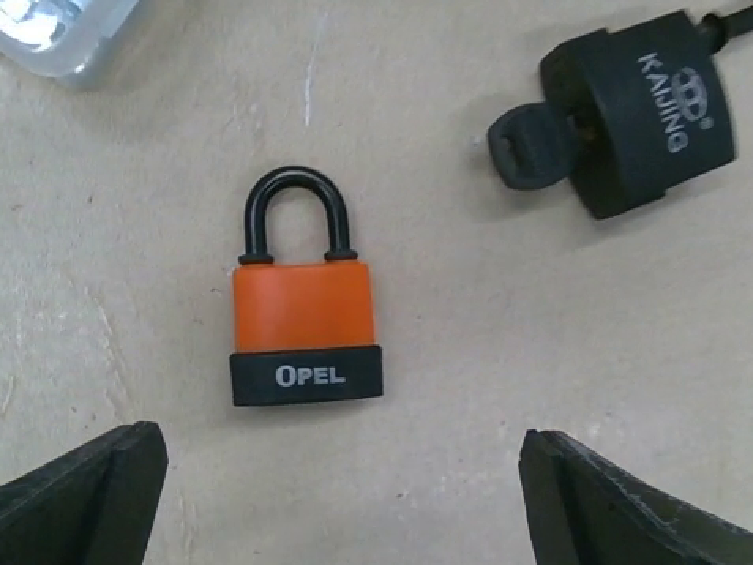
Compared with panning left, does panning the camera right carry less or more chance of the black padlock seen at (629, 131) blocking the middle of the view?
More.
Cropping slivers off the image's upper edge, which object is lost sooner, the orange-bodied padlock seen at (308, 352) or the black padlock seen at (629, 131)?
The black padlock.
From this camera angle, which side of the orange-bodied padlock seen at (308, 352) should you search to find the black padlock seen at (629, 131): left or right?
Right.
